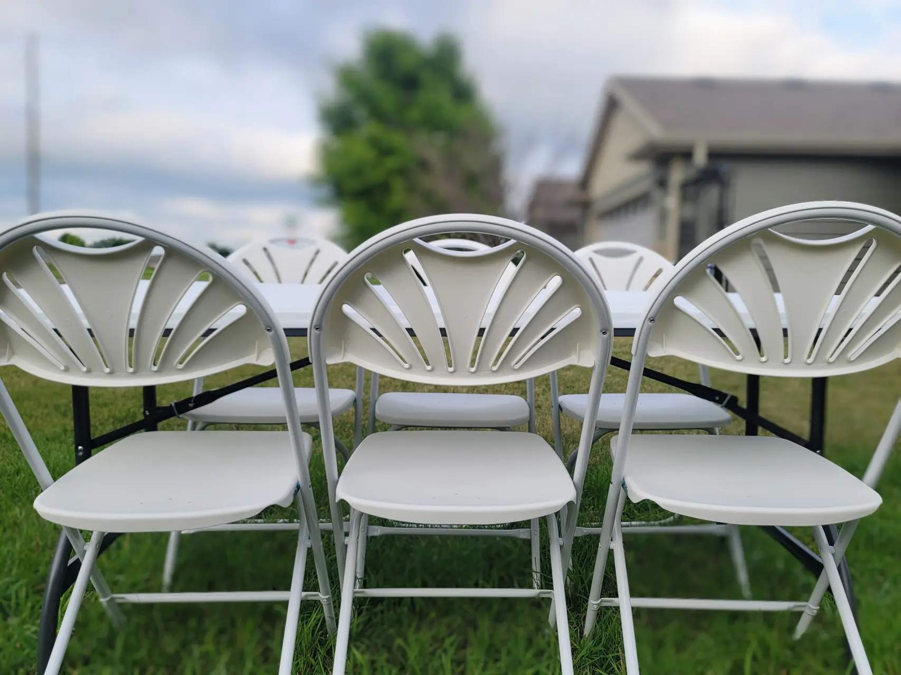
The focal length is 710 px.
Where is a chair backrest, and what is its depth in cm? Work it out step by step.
Pixel: (461, 317)
Opposite edges: (312, 328), (606, 306)
Size in the image = sqrt((606 - 312)^2 + (328 - 306)^2) = 295 px
Real size ≈ 41.7 cm
Depth = focal length * real size / size in the image = 710 * 41.7 / 295 = 100.4 cm
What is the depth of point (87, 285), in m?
0.97
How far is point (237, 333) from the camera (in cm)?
101.4
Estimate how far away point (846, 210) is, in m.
0.93
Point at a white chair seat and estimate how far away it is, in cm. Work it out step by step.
Pixel: (175, 482)
Opposite edges: (34, 504), (307, 458)
Size in the image = sqrt((307 - 34)^2 + (504 - 458)^2) = 277 px
Real size ≈ 42.1 cm
Depth = focal length * real size / size in the image = 710 * 42.1 / 277 = 107.9 cm
